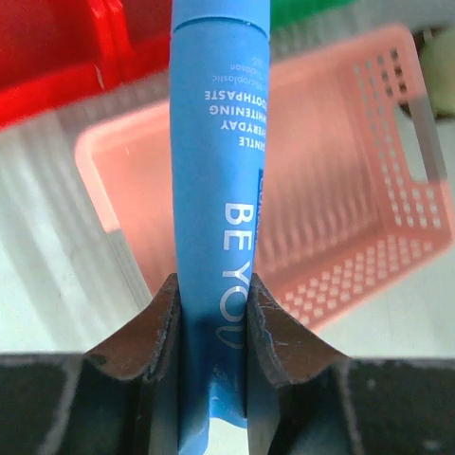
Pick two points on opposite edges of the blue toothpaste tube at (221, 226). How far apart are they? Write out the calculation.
Real size: about 2.2 cm
Endpoints: (176, 226), (256, 227)
Apparent size = sqrt((256 - 176)^2 + (227 - 226)^2) = 80 px
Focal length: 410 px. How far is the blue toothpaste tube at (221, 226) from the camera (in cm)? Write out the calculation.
Distance = focal length * real size / apparent size = 410 * 2.2 / 80 = 11.3 cm
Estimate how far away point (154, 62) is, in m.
0.310
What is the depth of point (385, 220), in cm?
44.8
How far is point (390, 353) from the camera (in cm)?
48.2
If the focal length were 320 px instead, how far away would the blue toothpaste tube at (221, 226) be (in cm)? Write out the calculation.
Distance = focal length * real size / apparent size = 320 * 2.2 / 80 = 8.8 cm
